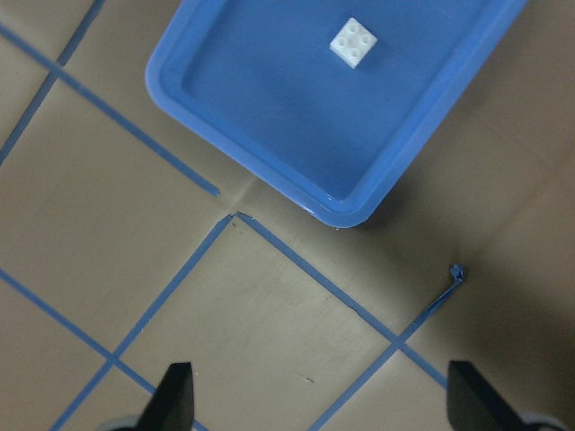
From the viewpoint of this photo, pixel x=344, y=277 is 463 mm away.
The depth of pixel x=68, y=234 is 476 mm.
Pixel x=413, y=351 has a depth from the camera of 472 mm.
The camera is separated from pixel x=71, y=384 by 508 mm.
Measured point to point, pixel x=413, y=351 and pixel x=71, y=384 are 412 mm apart.
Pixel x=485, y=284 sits 454 mm from the camera.
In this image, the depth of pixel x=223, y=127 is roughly 436 mm.
